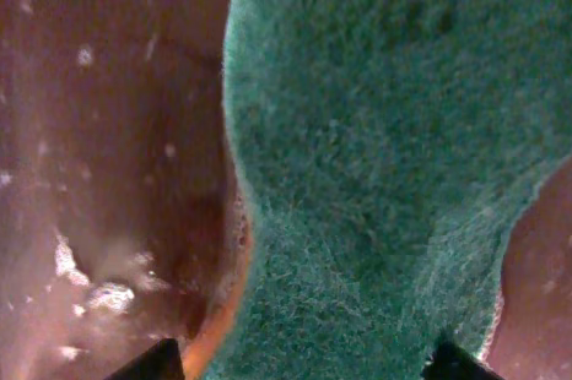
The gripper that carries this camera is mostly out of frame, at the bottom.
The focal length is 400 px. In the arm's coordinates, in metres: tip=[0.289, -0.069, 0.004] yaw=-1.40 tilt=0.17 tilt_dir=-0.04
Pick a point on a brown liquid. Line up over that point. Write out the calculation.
Brown liquid: pixel (71, 184)
Going straight down, the gripper lands at: (302, 346)
Error right in the image ≈ -0.051 m
Error up in the image ≈ 0.042 m
Image right, in the arm's axes = (cos(yaw), sin(yaw)) = (cos(-1.40), sin(-1.40)) = (0.170, -0.985)
Image up, in the arm's axes = (-sin(yaw), cos(yaw)) = (0.985, 0.170)
Move = error right * image right + error up * image up = -0.051 * (0.170, -0.985) + 0.042 * (0.985, 0.170) = (0.033, 0.057) m
Target = tip + move = (0.289, -0.069) + (0.033, 0.057) = (0.322, -0.012) m
Length of the move = sqrt(0.033^2 + 0.057^2) = 0.066 m
Already lined up (within 0.02 m)? 0.066 >= 0.02, so no
